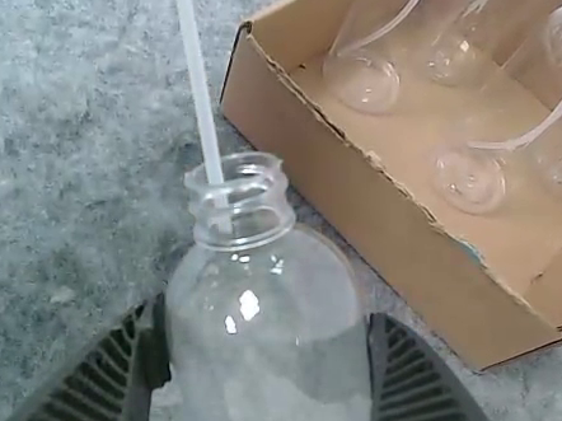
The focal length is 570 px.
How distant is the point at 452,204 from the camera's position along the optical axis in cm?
27.5

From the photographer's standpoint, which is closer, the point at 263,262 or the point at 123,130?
the point at 263,262

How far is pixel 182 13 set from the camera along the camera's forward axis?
0.280 m

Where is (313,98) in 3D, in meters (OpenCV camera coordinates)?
(0.016, -0.055, 0.283)

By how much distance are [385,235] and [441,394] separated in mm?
138

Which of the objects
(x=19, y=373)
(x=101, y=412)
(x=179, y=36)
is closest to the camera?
(x=101, y=412)

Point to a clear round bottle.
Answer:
(263, 408)

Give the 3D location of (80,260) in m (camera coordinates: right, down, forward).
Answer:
(-0.075, 0.019, 0.211)

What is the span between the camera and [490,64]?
0.328 meters

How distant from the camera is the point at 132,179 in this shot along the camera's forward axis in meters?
0.231

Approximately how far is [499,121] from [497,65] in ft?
0.136

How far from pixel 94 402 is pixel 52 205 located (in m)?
0.138

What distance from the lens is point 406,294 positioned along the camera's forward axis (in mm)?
247

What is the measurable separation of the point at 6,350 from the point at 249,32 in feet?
0.478

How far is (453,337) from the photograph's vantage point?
24.2 cm

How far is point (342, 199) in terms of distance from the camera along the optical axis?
0.241m

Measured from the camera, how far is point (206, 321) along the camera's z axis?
0.394 ft

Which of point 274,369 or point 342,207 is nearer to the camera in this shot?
point 274,369
